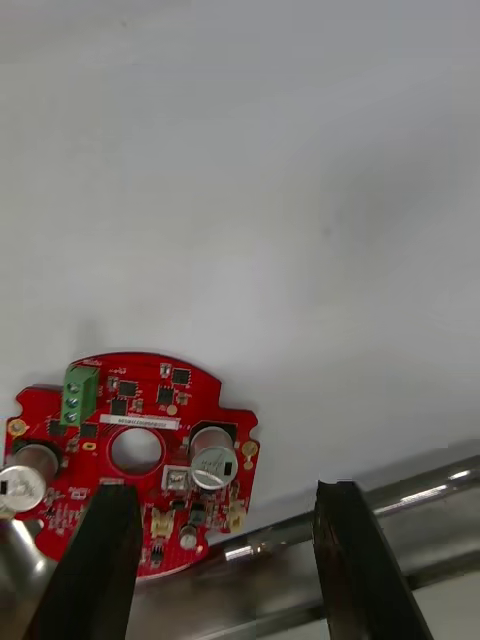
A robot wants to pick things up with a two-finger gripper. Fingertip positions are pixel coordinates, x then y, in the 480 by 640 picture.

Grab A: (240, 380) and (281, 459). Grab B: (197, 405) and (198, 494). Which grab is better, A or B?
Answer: B

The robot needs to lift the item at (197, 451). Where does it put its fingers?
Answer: [[157, 455], [262, 444]]

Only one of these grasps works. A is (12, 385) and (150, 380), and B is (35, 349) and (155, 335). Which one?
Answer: A

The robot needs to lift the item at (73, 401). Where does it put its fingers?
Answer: [[34, 389], [131, 391]]

